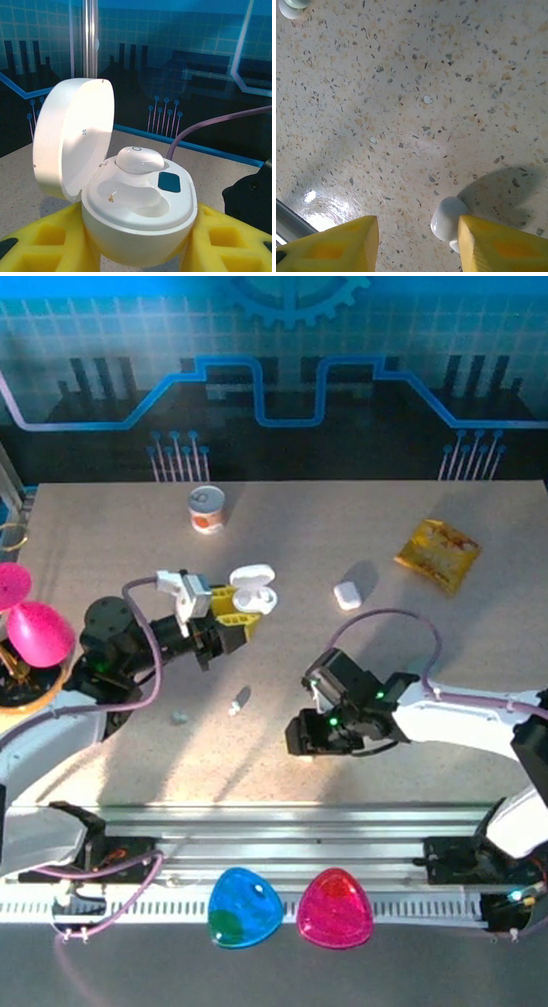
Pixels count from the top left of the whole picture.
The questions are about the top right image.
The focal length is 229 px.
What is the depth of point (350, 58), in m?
0.121
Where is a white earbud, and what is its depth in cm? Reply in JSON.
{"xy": [447, 220], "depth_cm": 10.3}
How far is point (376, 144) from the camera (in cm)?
12.7
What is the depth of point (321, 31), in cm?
12.7
